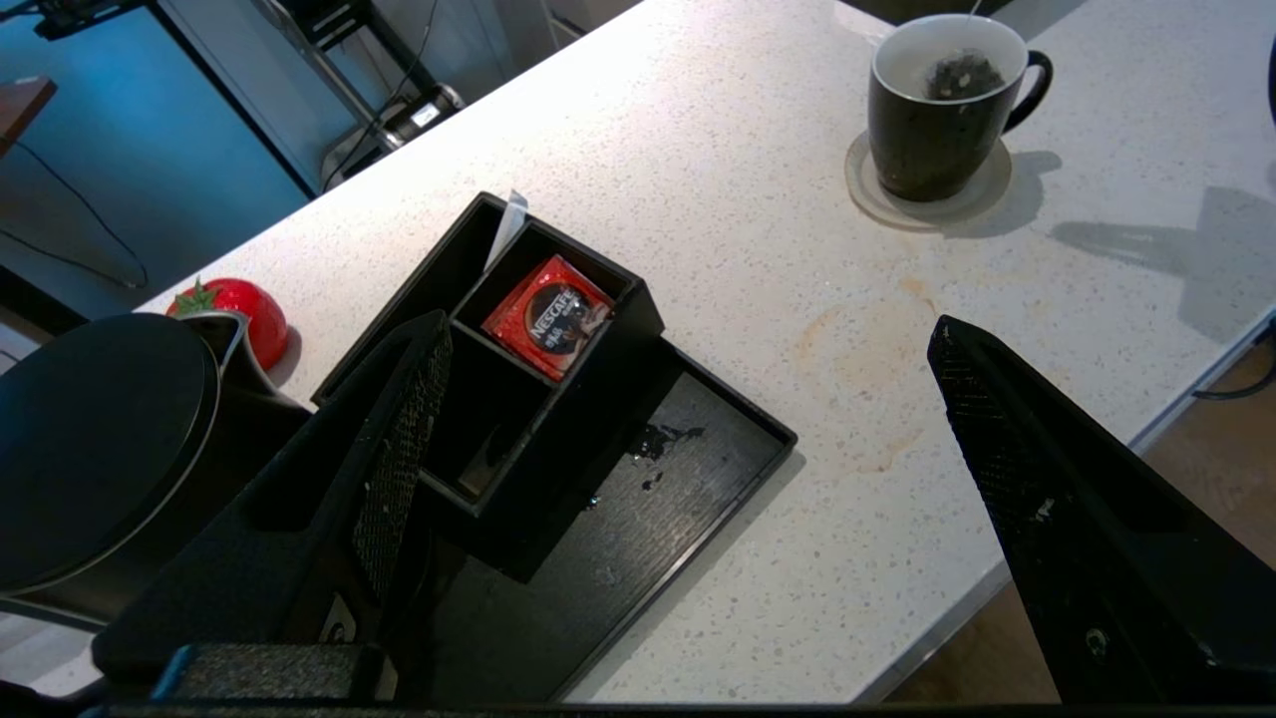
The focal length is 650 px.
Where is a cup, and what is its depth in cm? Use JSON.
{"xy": [932, 141], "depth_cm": 40.3}
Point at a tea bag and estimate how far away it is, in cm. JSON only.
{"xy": [960, 72], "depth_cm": 40.2}
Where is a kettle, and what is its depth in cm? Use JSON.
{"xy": [91, 450], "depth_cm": 25.1}
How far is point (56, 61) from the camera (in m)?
1.21
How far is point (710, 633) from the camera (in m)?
0.35
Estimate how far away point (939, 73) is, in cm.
40.5
